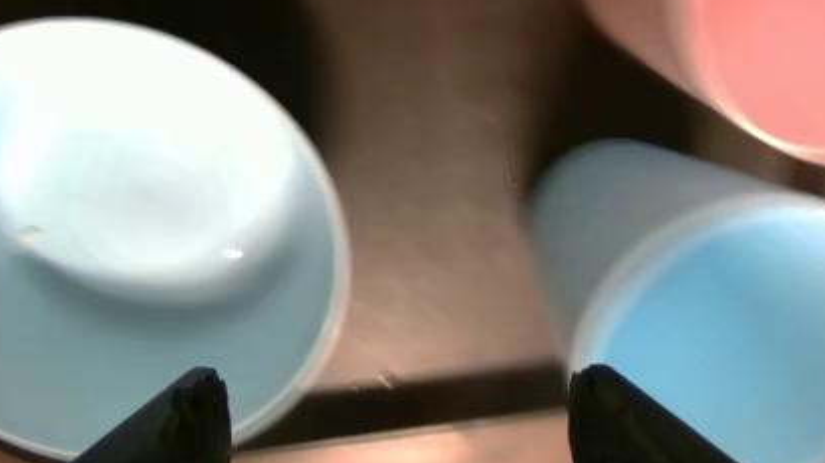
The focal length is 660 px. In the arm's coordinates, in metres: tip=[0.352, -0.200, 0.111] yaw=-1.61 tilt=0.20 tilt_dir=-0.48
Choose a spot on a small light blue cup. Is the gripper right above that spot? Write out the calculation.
Small light blue cup: at (735, 290)
Going straight down, the gripper lands at: (359, 177)
Gap right in the picture ≈ 0.097 m
Gap up in the picture ≈ -0.018 m
Picture right, in the arm's axes = (cos(yaw), sin(yaw)) = (cos(-1.61), sin(-1.61)) = (-0.039, -0.999)
Picture up, in the arm's axes = (-sin(yaw), cos(yaw)) = (0.999, -0.039)
Move = gap right × picture right + gap up × picture up = 0.097 × (-0.039, -0.999) + (-0.018) × (0.999, -0.039) = (-0.022, -0.096) m
Target = tip + move = (0.352, -0.200) + (-0.022, -0.096) = (0.330, -0.296) m
Distance to move = √((-0.022)² + (-0.096)²) = 0.098 m
Lined up (within 0.02 m)? 0.098 ≥ 0.02, so no
